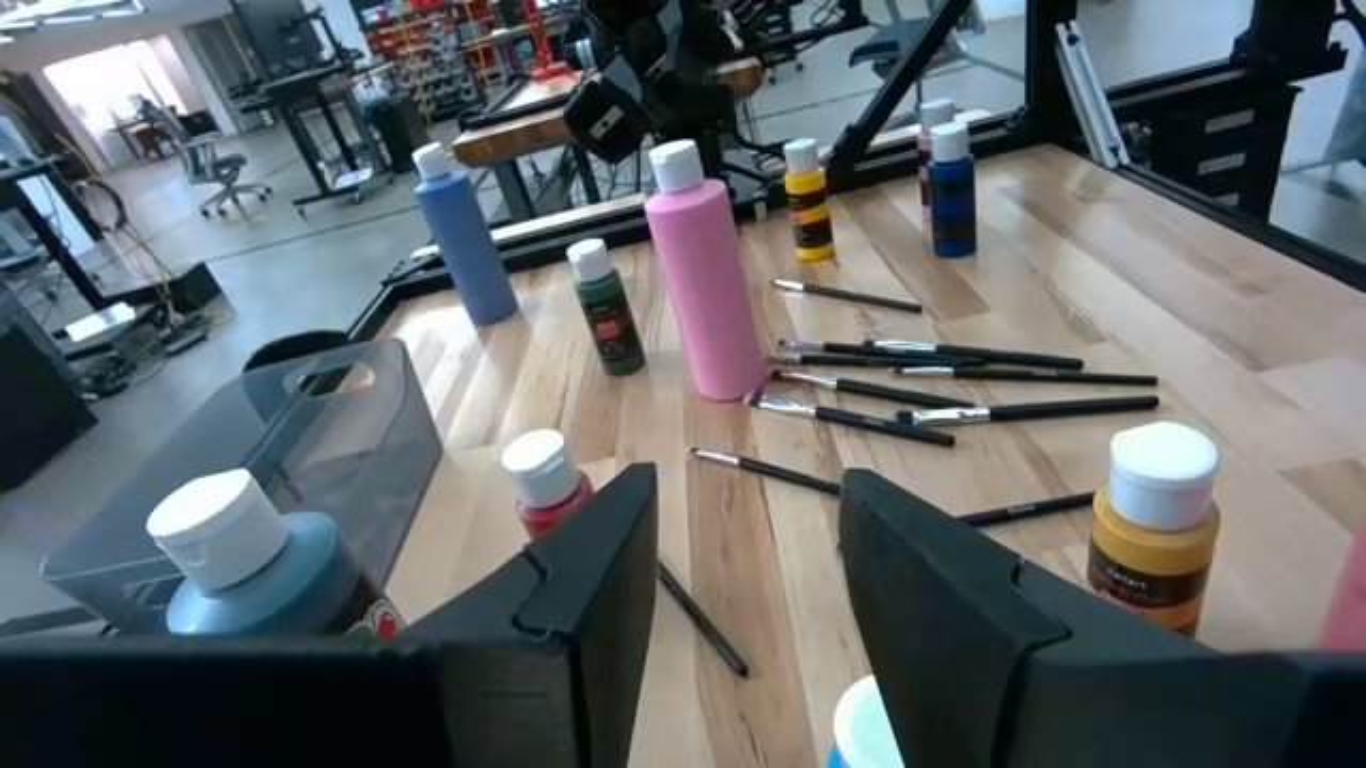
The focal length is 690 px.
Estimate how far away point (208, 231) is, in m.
5.034
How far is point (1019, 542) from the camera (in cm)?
30.6
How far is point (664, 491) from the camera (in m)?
0.399
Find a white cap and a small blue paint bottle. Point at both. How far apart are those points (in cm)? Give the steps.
White cap: at (216, 523), depth ≈ 18.1 cm
Small blue paint bottle: at (950, 161), depth ≈ 51.2 cm
Gap in the image plane ≈ 38.1 cm
Depth gap = 51.2 − 18.1 = 33.1 cm
Total distance = √(gap in the image plane² + depth gap²) = √(38.1² + 33.1²) = 50.5 cm
